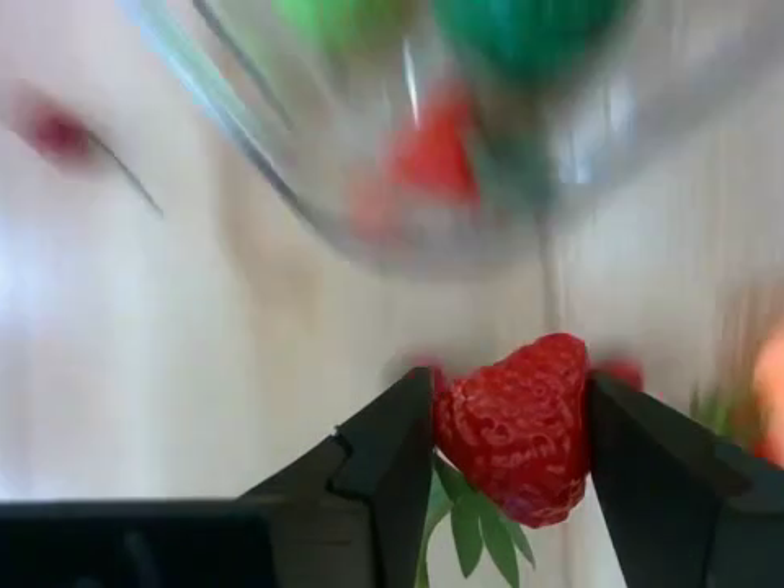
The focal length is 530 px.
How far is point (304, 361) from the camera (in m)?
0.19
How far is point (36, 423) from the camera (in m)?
0.20
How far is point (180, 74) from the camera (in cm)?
19.6
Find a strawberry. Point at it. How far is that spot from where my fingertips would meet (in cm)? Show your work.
Where the fingertips would meet: at (507, 392), depth ≈ 11.0 cm
Strawberry: at (507, 410), depth ≈ 9.2 cm
Forward = object depth − fingertip depth = 9.2 − 11.0 = -1.8 cm
Right of the fingertips ≈ -0.2 cm
Down from the fingertips ≈ 0.0 cm
Straight-line distance = √(forward² + right² + down²) = √((-1.8)² + (-0.2)² + 0.0²) = 1.8 cm
